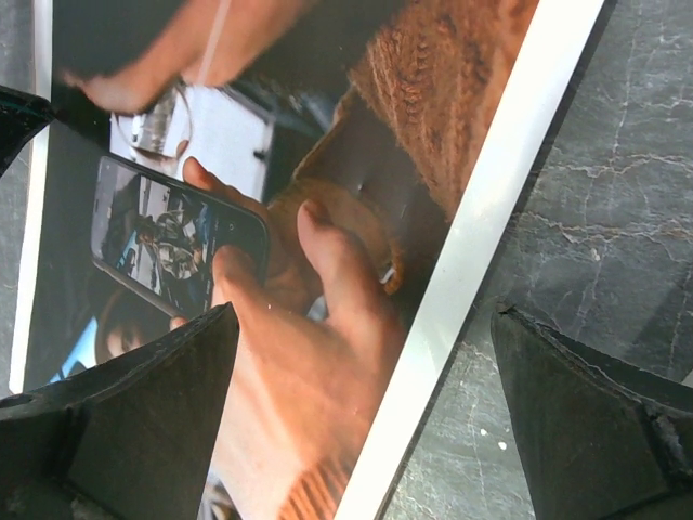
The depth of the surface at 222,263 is 22.0 cm.
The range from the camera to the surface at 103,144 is 26.2 cm.
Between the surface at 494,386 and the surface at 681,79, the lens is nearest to the surface at 681,79.
